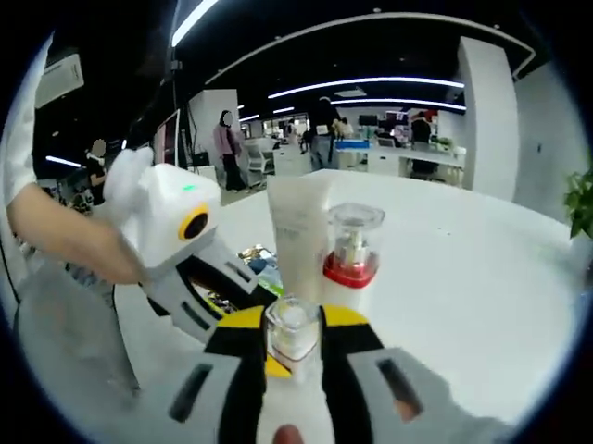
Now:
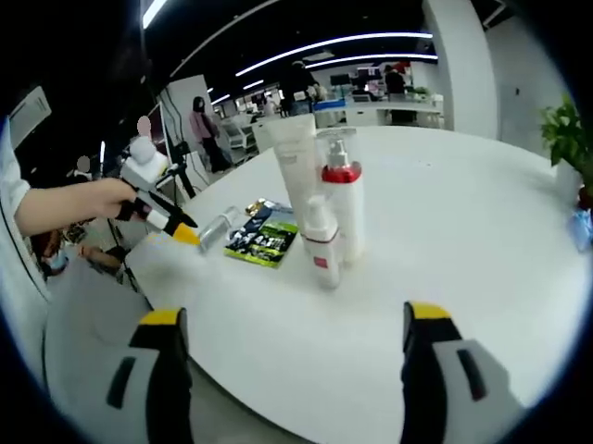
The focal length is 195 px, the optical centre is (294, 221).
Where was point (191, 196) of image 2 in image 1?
hidden
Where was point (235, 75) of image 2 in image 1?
[268, 97]
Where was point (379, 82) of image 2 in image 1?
[405, 128]
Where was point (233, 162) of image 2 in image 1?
[248, 184]
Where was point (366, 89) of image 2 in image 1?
[392, 133]
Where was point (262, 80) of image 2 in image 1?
[293, 108]
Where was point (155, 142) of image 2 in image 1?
[166, 151]
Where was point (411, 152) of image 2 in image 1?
[431, 215]
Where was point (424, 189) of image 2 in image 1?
[440, 266]
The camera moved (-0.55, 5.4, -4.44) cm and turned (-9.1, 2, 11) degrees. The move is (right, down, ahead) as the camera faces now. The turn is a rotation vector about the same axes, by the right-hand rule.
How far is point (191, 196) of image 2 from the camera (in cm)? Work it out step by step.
Match in image 1: hidden, so can't triangulate
Depth by eye: about 79.0 cm
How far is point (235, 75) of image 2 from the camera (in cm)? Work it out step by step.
Match in image 1: (268, 97)
Lens distortion: too large to triangulate
Depth by eye: about 401.3 cm
